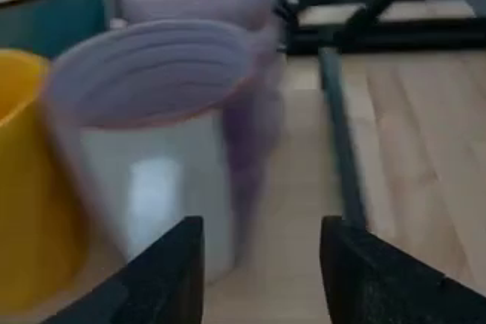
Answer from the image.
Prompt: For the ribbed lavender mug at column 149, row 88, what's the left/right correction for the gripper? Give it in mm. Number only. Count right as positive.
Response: -48

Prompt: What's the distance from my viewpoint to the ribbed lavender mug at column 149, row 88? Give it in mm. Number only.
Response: 235

